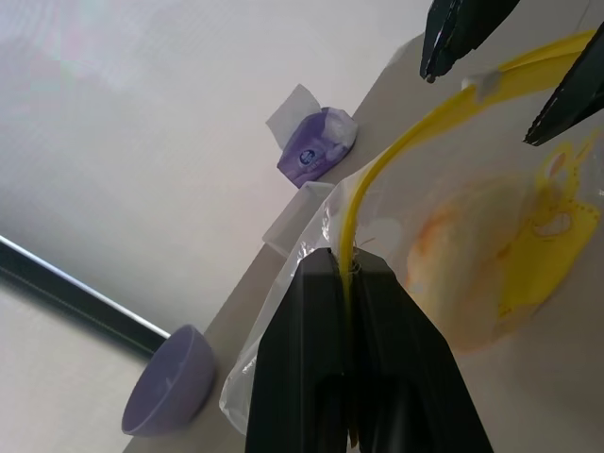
* **depth at the spot at pixel 230,145:** 82.2 cm
* **Euclidean the spot at pixel 29,171–the spot at pixel 563,109:** 85.9 cm
* **depth of the spot at pixel 29,171:** 70.8 cm
